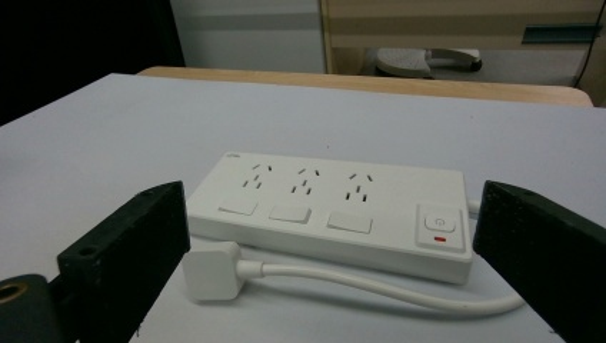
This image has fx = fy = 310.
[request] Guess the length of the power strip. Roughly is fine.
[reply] around 21 cm
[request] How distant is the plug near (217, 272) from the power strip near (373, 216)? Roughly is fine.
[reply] Approximately 11 cm.
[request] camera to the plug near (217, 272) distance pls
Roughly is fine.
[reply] The depth is 20 cm.
